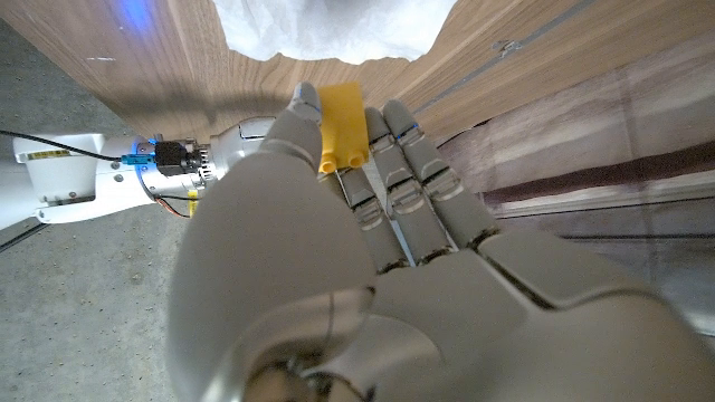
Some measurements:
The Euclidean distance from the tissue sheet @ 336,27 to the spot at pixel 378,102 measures 19.7 centimeters.
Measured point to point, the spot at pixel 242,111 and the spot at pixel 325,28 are 20.4 centimeters apart.
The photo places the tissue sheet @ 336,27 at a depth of 22.6 centimeters.
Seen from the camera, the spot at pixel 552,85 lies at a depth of 45.1 centimeters.
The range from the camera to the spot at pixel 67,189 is 26.2 centimeters.
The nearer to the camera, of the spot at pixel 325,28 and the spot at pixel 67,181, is the spot at pixel 325,28.
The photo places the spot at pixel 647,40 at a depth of 33.9 centimeters.
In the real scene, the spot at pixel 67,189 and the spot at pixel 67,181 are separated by 0.8 centimeters, point to point.
